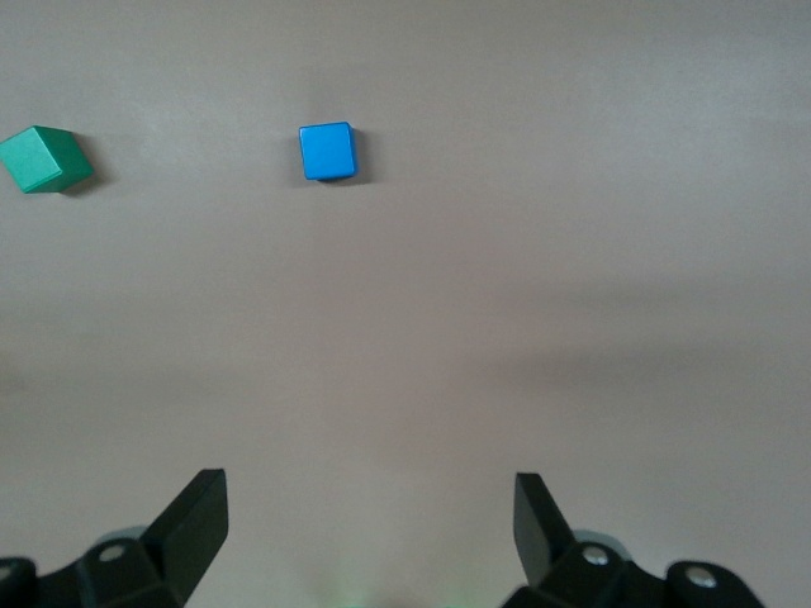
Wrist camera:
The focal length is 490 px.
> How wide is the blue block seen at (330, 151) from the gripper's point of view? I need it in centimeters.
5.3 centimeters.
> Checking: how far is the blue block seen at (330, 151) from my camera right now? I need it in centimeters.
47.2 centimeters.
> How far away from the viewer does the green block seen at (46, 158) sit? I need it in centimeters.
46.9 centimeters.
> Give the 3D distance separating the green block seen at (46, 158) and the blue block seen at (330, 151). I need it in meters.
0.274 meters.
